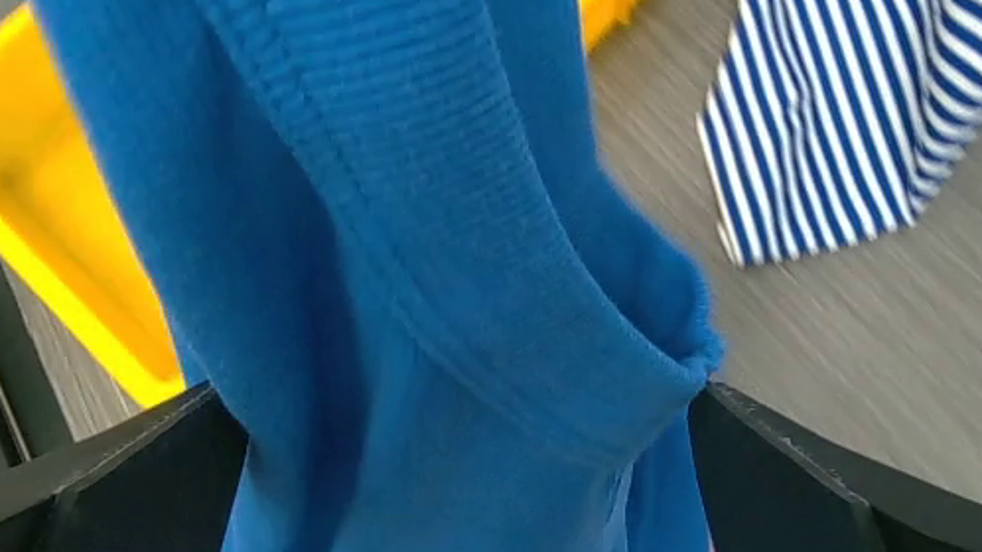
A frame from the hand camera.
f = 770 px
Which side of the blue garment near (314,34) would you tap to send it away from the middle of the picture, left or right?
Right
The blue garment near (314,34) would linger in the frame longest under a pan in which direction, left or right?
Left
